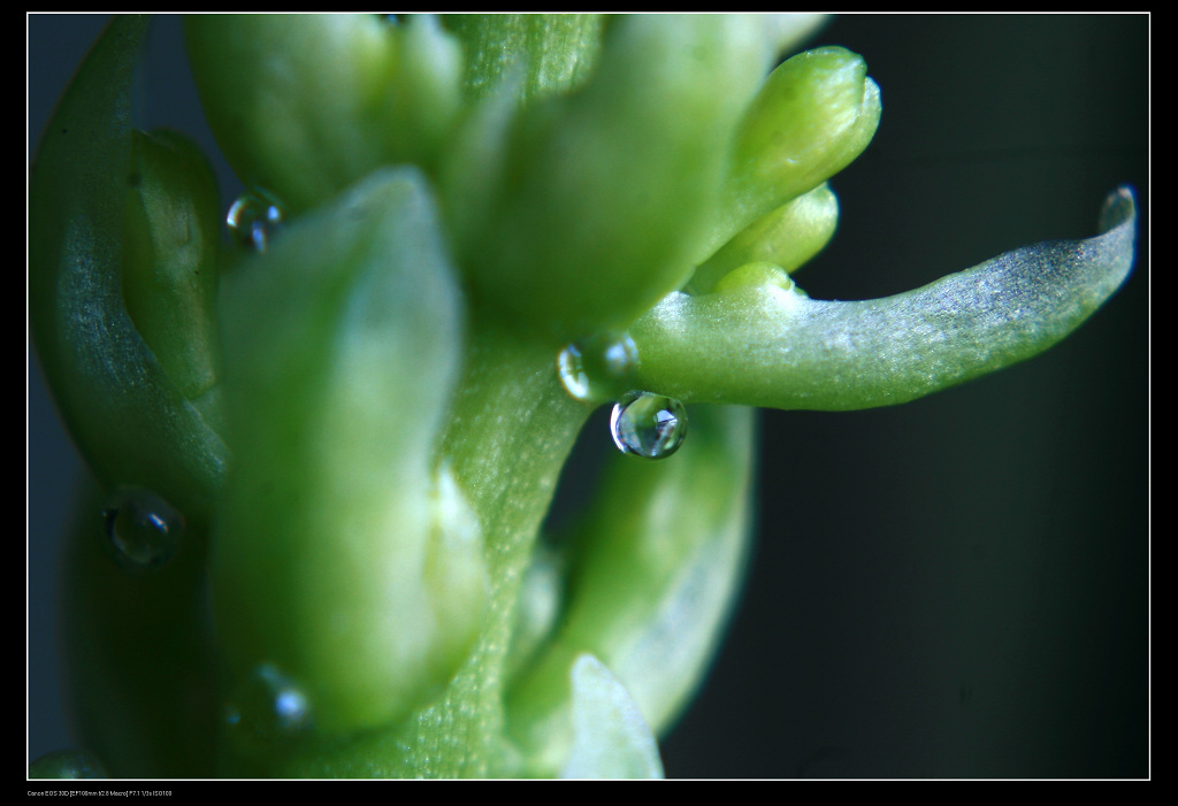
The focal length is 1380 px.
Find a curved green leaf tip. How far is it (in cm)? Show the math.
Position in the image: (881, 332)
Edge pixels: (637, 374), (1129, 271)
Size in the image = sqrt((1129 - 637)^2 + (374 - 271)^2) = 503 px
True size ≈ 1.0 cm
Distance from the camera = focal length * true size / size in the image = 1380 * 1.0 / 503 = 2.7 cm
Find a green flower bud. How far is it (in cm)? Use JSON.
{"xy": [349, 465], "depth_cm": 2.4}
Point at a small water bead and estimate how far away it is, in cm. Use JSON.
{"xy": [266, 709], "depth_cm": 2.5}
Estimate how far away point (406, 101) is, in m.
0.027
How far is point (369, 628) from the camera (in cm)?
2.5
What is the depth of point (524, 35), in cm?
2.8
